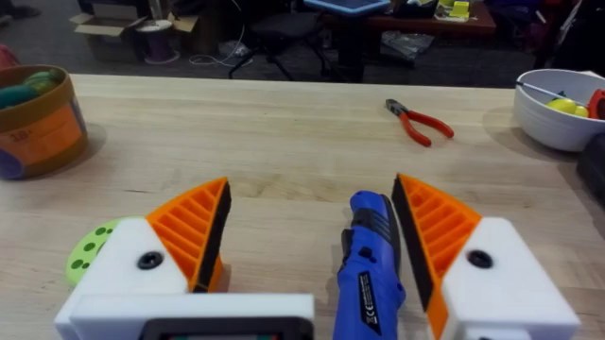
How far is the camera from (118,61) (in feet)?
10.289

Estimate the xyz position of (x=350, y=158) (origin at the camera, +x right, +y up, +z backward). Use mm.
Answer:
(59, 9, -468)

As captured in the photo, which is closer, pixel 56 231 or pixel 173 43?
pixel 56 231

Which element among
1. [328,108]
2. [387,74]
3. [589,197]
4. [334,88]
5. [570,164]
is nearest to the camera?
[589,197]

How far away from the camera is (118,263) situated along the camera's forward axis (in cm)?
11.7

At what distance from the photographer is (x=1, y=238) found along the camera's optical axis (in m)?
0.360

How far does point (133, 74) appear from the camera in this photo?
9.668ft

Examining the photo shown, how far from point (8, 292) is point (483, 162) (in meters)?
0.539

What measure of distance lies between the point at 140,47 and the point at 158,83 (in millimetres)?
2960

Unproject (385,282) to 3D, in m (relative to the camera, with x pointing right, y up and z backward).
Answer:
(0.063, -0.094, -0.276)

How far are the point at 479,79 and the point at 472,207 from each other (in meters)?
2.767

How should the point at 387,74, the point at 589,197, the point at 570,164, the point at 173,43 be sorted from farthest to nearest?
the point at 173,43 → the point at 387,74 → the point at 570,164 → the point at 589,197

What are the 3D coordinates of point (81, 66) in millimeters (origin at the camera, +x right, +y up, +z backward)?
(-1992, 873, -3053)

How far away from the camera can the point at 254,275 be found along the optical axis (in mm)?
326

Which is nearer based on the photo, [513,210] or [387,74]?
[513,210]

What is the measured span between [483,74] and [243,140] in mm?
2916

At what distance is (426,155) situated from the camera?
472 millimetres

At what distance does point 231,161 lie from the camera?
462mm

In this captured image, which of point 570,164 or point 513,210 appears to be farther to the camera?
point 570,164

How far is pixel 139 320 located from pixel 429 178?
397 mm

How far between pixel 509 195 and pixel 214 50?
3.352 m

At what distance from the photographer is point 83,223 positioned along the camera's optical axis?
377 millimetres

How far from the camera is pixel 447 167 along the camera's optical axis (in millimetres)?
452
